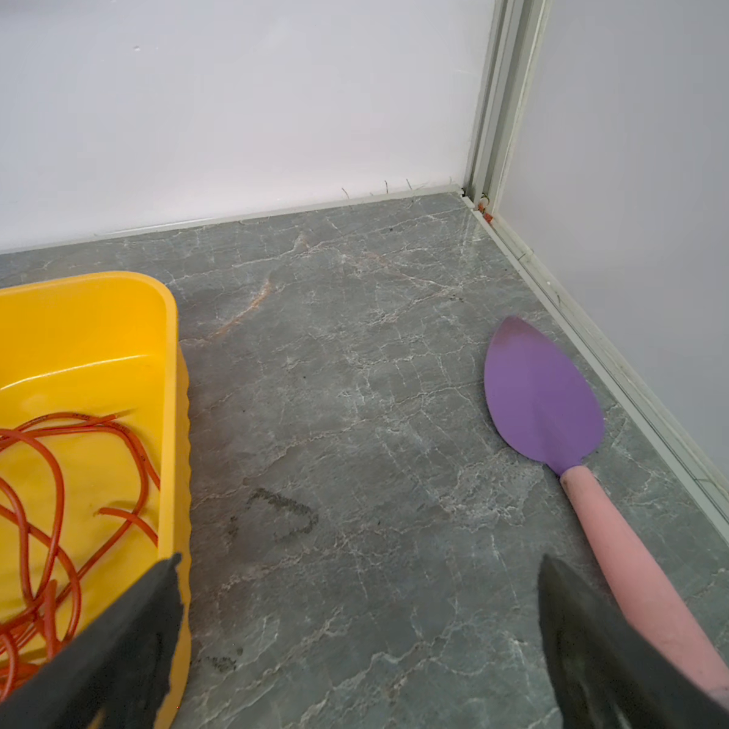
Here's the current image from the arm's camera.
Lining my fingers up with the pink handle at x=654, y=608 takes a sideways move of 13 centimetres right.
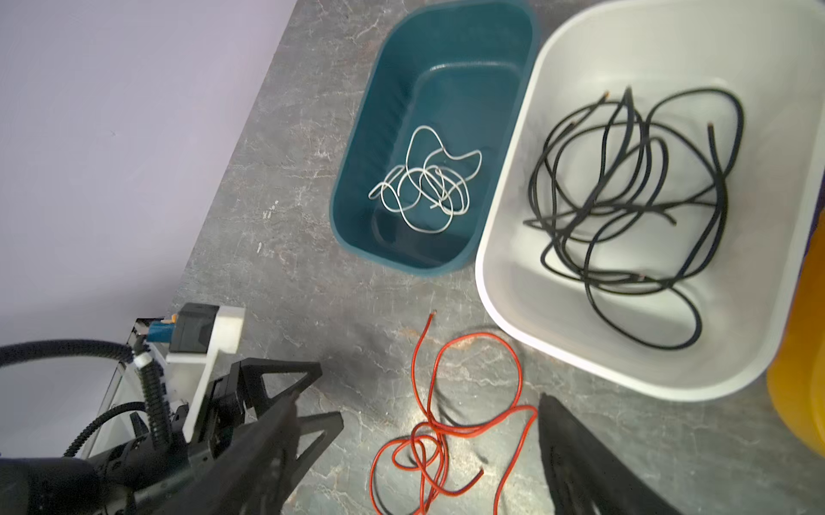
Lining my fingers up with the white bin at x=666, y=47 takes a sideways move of 19 centimetres right.
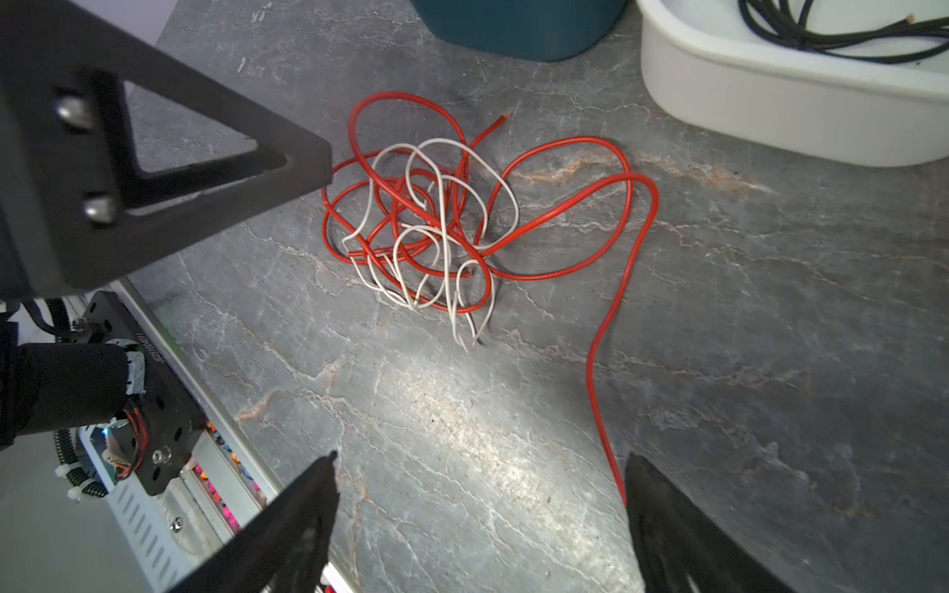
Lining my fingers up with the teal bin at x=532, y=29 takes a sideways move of 3 centimetres right.
